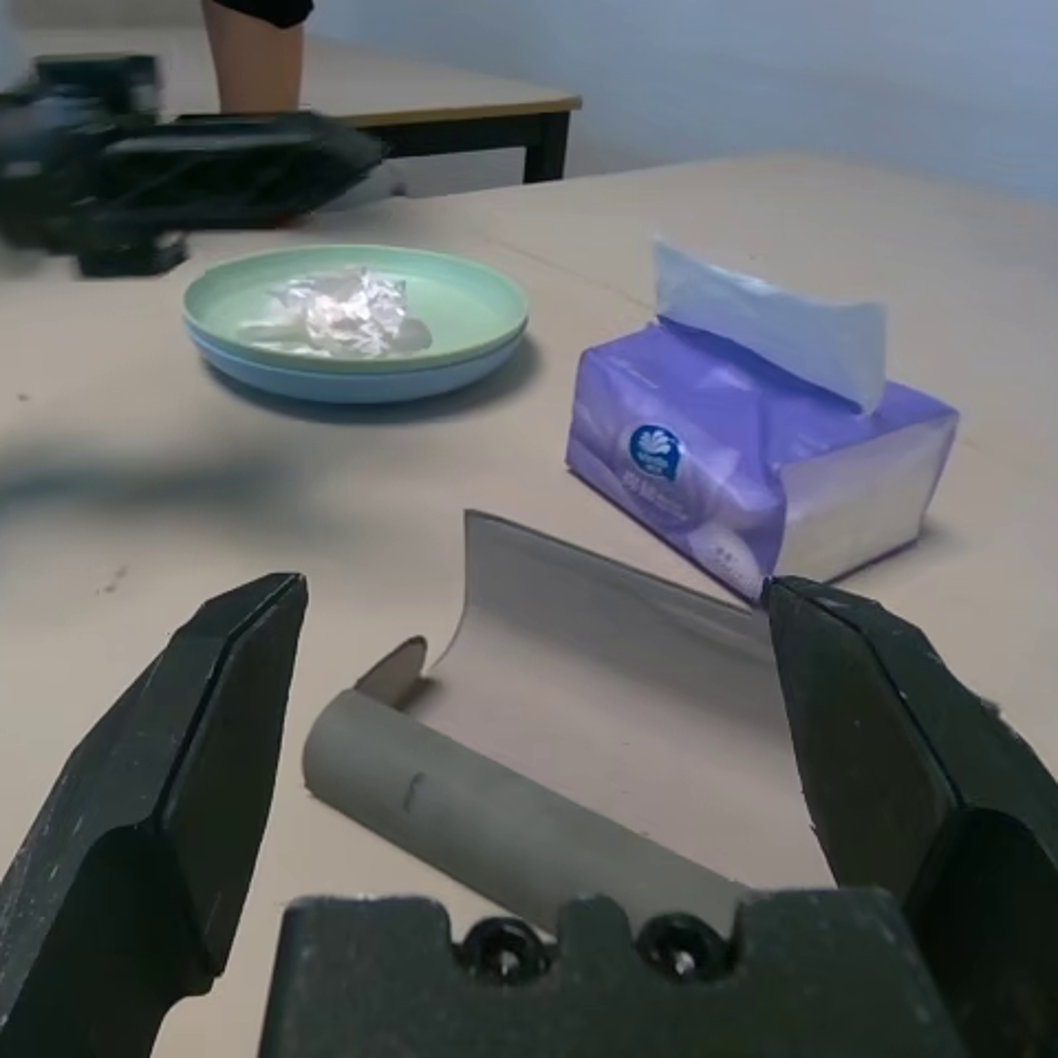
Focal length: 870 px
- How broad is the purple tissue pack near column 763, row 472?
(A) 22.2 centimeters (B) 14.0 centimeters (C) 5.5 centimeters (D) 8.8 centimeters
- (B)
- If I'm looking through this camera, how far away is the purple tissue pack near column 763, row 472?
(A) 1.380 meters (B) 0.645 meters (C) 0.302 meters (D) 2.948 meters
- (C)
